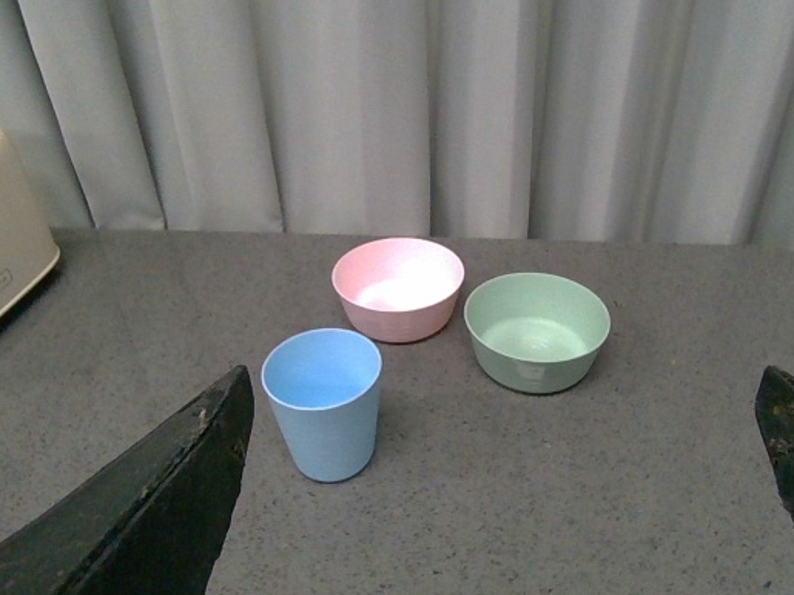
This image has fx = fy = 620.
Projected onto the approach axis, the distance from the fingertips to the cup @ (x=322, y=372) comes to 26.1cm.
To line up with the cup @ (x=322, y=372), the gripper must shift left.
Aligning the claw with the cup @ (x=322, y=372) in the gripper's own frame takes 9.5cm to the left and 23.2cm down.
